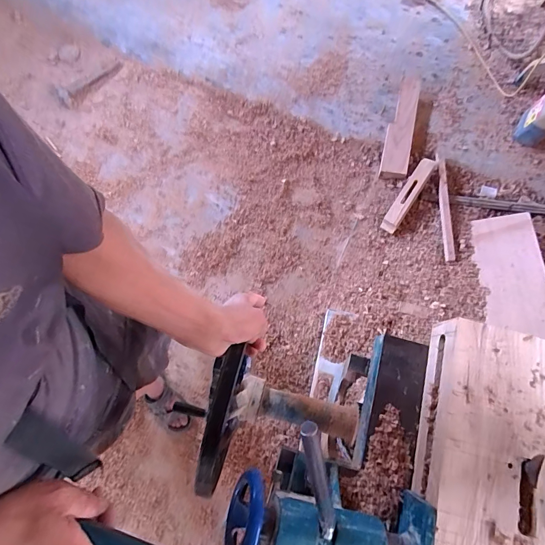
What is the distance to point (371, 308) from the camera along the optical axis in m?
1.27

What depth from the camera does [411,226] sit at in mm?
1434

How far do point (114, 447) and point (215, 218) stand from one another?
953mm

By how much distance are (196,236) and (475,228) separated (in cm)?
114.3

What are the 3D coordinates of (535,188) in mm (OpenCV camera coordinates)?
(1120, -357, 1487)

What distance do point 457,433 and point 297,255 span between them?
3.473 feet

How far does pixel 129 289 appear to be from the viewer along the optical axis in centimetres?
39.7

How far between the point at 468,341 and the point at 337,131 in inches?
55.35

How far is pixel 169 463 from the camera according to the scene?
1236 mm

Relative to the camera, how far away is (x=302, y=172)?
1573mm

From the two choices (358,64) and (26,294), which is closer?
(26,294)

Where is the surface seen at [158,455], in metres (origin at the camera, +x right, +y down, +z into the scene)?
(-0.407, 0.653, 1.246)

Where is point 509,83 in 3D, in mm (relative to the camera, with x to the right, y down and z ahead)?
(1107, -881, 1626)

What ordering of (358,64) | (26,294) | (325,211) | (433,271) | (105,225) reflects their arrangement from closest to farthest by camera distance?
(26,294), (105,225), (433,271), (325,211), (358,64)

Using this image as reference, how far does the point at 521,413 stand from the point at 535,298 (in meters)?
0.97

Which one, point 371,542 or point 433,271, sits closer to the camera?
point 371,542

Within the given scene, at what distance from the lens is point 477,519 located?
40.5 cm

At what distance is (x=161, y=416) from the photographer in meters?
1.25

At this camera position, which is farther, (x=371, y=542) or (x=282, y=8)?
(x=282, y=8)

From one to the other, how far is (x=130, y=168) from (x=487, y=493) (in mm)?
1724

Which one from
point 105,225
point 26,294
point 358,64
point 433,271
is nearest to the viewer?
point 26,294

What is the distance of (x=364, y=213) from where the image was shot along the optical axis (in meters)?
1.51

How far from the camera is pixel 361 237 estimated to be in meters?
1.47
